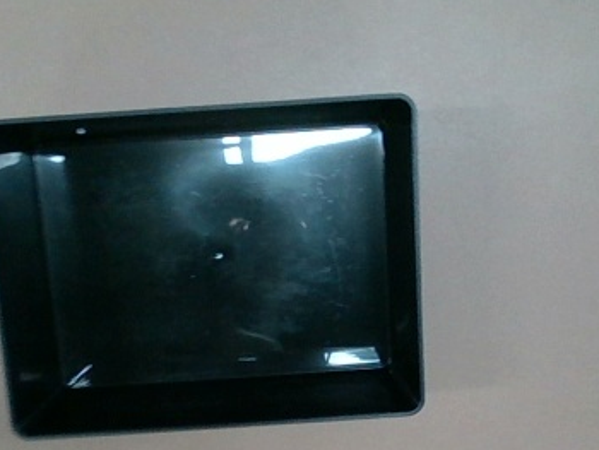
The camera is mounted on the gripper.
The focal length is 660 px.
[request] How far does the camera sit from the point at [237, 112]?
1) 1078 mm
2) 749 mm
3) 362 mm
4) 521 mm
[reply] 4
[request] How far do you reckon the box located at [406, 257] is from the point at [105, 118]?
1) 256 mm
2) 149 mm
[reply] 1
[request] which is nearer, the point at [105, 118] or the point at [302, 361]
1) the point at [105, 118]
2) the point at [302, 361]
[reply] 1
[request] Give the depth of the point at [249, 247] relative to the camera.
1) 1187 mm
2) 843 mm
3) 425 mm
4) 599 mm
[reply] 4
[request] How far into the scene is the box located at [406, 257], counting from the camera?
1) 344 mm
2) 539 mm
3) 219 mm
[reply] 2
[request] Find the distance between the point at [373, 178] and the point at [237, 112].
1) 289 mm
2) 144 mm
[reply] 2
[request] So how far away from us is the point at [41, 396] in this picture?
1) 379 mm
2) 547 mm
[reply] 2
